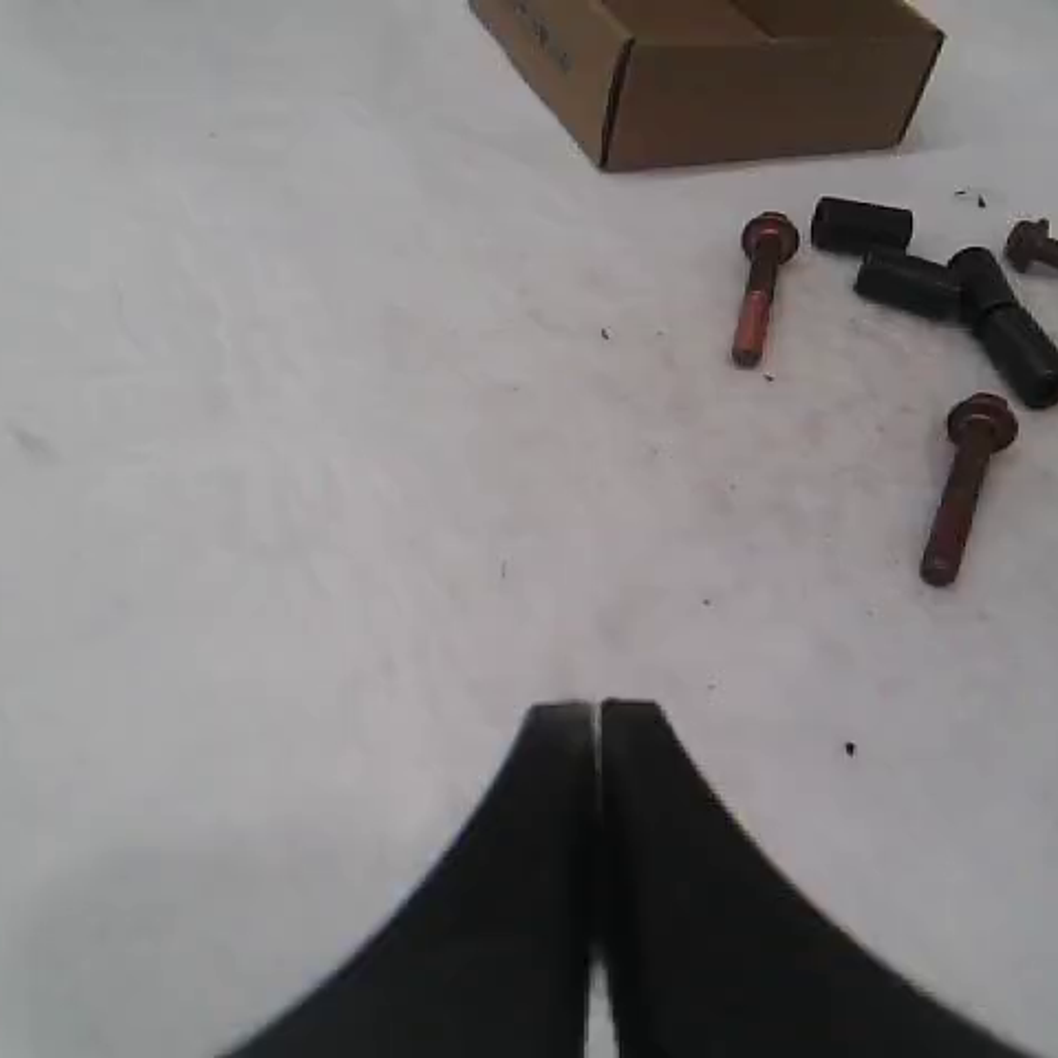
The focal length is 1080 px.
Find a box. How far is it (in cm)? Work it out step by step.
Pixel: (728, 100)
Edge pixels: (530, 84), (924, 84)
Apparent size = 924 - 530 = 394 px
True size ≈ 15.2 cm
Distance from the camera = focal length · true size / apparent size = 1080 · 15.2 / 394 = 41.7 cm
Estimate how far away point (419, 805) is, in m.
0.216
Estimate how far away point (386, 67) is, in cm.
38.7
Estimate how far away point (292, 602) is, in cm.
24.1
